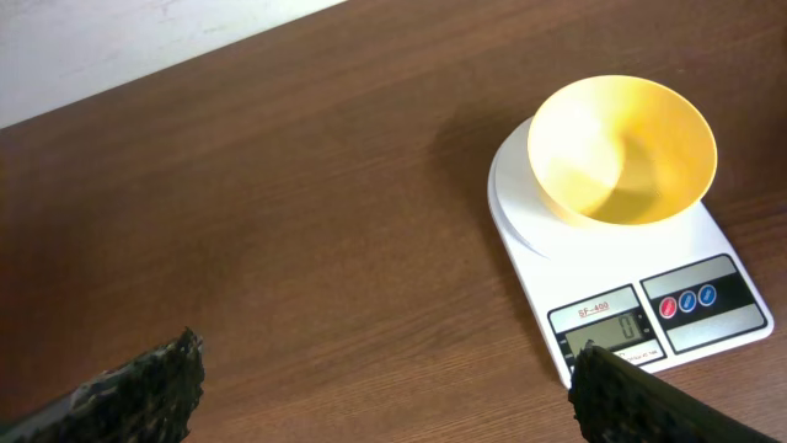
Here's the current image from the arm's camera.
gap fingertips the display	26.1cm
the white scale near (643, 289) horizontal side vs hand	right
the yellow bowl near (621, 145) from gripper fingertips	30.2cm
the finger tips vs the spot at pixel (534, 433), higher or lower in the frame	higher
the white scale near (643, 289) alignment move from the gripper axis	right 18.7cm, then down 10.3cm
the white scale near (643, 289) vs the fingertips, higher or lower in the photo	higher
